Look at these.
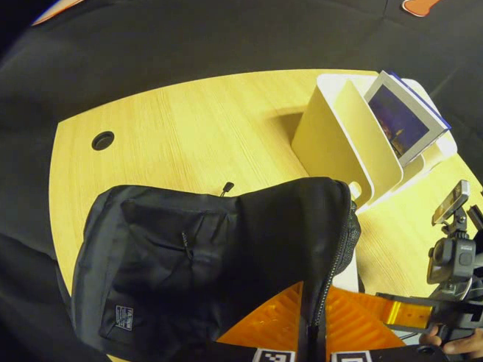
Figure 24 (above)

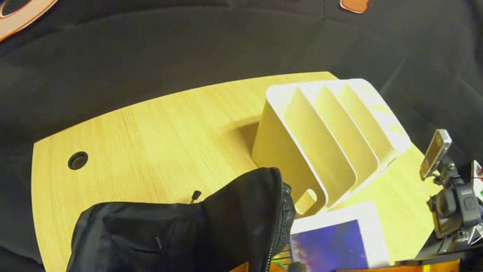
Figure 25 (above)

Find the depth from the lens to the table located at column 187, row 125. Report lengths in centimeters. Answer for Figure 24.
50.2 cm
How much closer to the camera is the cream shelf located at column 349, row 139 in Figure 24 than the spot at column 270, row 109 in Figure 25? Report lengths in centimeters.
8.2 cm
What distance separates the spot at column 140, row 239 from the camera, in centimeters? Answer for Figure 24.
31.4 cm
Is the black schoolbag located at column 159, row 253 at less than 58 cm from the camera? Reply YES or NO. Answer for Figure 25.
YES
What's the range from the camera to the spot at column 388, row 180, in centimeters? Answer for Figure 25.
54.3 cm
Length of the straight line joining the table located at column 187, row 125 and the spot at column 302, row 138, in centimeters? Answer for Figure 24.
25.1 cm
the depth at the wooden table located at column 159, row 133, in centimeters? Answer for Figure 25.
53.3 cm
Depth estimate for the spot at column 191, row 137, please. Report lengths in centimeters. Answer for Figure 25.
53.8 cm
